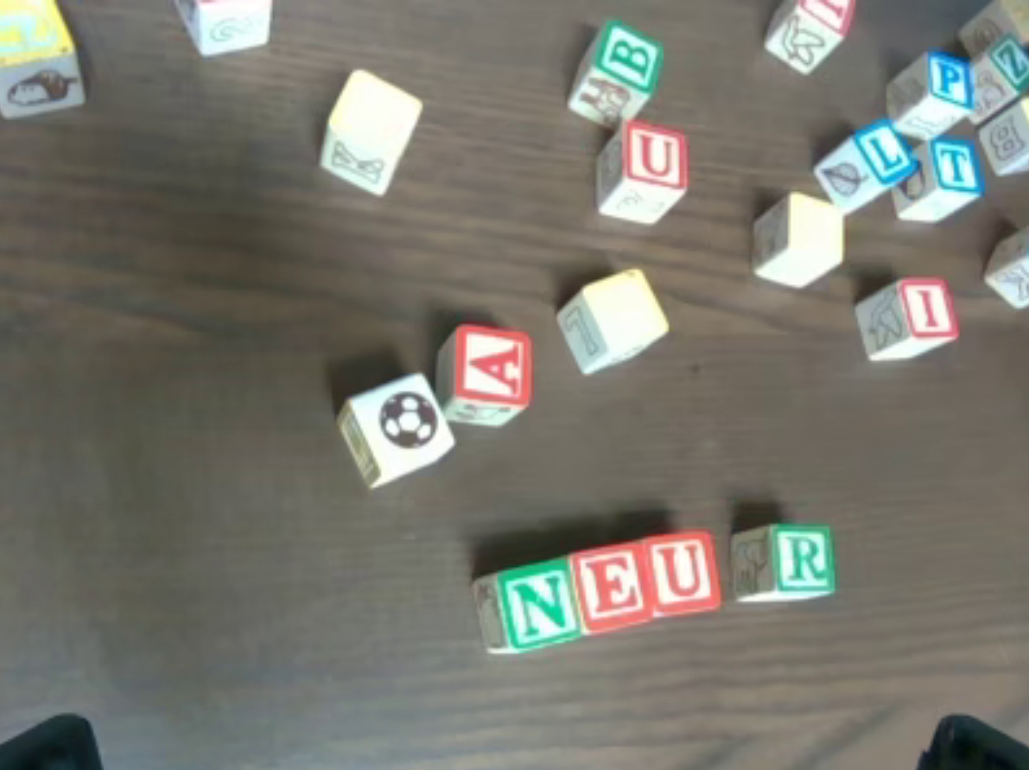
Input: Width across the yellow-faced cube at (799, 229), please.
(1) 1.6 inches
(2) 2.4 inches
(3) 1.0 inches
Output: 1
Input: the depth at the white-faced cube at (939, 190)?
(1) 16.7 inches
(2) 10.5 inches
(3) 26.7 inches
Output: 1
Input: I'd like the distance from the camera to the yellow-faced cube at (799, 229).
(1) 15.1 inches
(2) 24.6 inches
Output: 1
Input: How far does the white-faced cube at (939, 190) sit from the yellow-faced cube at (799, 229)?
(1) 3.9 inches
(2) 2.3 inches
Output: 1
